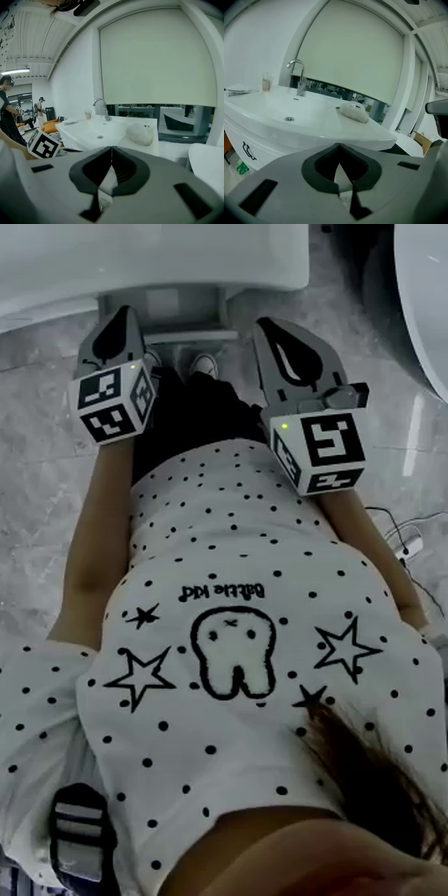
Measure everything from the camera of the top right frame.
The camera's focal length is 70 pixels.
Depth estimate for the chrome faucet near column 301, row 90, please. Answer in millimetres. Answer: Estimated at 451 millimetres.
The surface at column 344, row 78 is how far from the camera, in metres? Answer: The surface at column 344, row 78 sits about 0.716 metres away.
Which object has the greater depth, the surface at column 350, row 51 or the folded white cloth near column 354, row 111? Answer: That's the surface at column 350, row 51.
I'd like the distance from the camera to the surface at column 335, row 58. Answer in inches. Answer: I'd say 24.6 inches.
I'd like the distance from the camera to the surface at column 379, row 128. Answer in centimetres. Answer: About 27.9 centimetres.
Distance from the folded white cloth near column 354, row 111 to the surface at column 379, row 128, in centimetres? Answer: Best guess: 15.2 centimetres.
